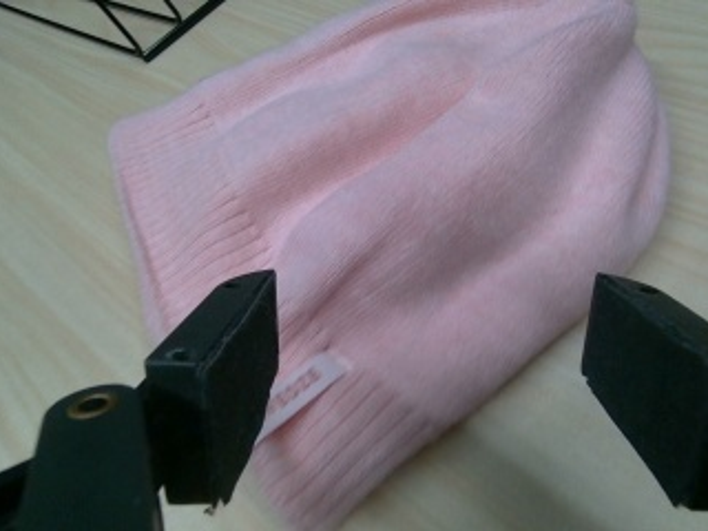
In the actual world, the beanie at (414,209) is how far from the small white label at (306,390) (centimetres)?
6
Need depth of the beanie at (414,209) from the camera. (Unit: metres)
0.15
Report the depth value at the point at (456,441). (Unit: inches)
5
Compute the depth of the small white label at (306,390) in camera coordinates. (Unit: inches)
5
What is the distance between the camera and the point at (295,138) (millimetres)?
172
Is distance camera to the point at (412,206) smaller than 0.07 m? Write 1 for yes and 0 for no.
0
